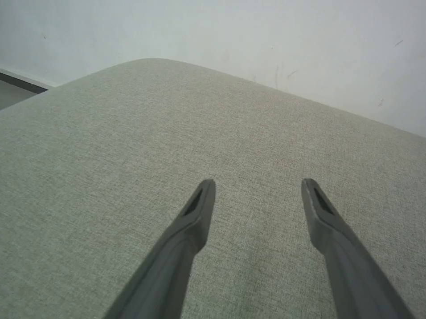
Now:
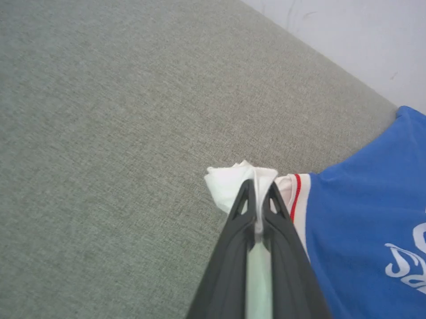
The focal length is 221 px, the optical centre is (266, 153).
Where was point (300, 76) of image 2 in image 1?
[291, 116]
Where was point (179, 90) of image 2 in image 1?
[190, 141]
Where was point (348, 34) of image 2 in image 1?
[329, 80]
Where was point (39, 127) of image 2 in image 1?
[82, 182]
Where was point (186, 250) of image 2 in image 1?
[208, 264]
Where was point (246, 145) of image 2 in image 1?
[251, 171]
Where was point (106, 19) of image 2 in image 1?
[130, 104]
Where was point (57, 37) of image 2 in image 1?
[95, 120]
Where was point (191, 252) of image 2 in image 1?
[213, 266]
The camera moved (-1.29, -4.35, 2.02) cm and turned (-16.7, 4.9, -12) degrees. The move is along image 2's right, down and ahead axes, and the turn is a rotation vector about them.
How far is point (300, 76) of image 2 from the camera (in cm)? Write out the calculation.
Same point in image 1: (291, 116)
Lens distortion: small
Corrected for the turn = (291, 116) rotated by (16.7, -4.9, 12) degrees = (288, 50)
Parallax in y = 50 - 76 = -26 px
Pixels from centre = 50 - 153 = -103 px
Depth = (focal length * move down - pixels from centre * move ahead) / parallax = (221 * (-4.35) - (-103) * 2.02) / (-26) = (-961.35 - (-208.06)) / (-26) = -753.29 / (-26) = 29.0 cm
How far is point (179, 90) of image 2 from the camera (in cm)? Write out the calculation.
Same point in image 1: (190, 141)
Lens distortion: small
Corrected for the turn = (190, 141) rotated by (16.7, -4.9, 12) degrees = (173, 52)
Parallax in y = 52 - 90 = -38 px
Pixels from centre = 52 - 153 = -101 px
Depth = (focal length * move down - pixels from centre * move ahead) / parallax = (221 * (-4.35) - (-101) * 2.02) / (-38) = (-961.35 - (-204.02)) / (-38) = -757.33 / (-38) = 19.9 cm
